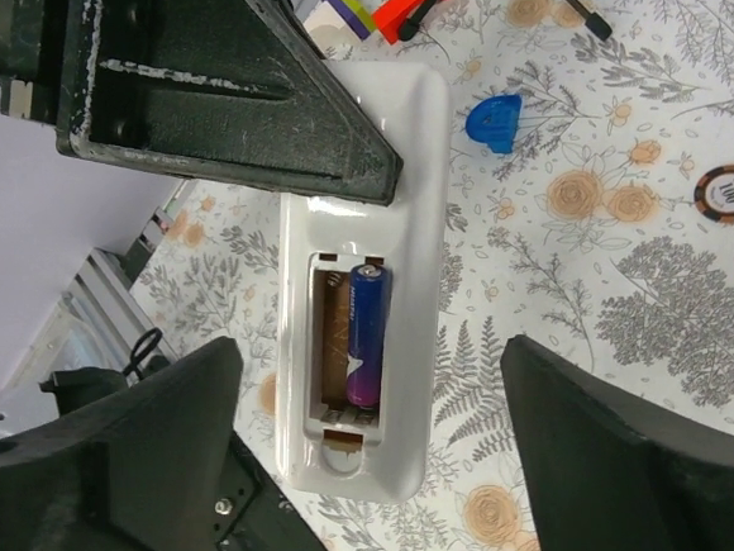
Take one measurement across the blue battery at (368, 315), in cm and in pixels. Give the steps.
Physical size ≈ 4.1 cm
Opposite edges: (366, 407), (370, 265)
Size in the image = sqrt((370 - 366)^2 + (407 - 265)^2) = 142 px
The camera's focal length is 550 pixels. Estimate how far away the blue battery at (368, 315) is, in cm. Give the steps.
Depth = focal length * physical size / size in the image = 550 * 4.1 / 142 = 15.9 cm
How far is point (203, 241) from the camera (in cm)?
60.0
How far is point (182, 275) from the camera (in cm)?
60.1
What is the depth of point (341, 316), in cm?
16.0
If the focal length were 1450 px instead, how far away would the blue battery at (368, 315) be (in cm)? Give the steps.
Depth = focal length * physical size / size in the image = 1450 * 4.1 / 142 = 41.9 cm
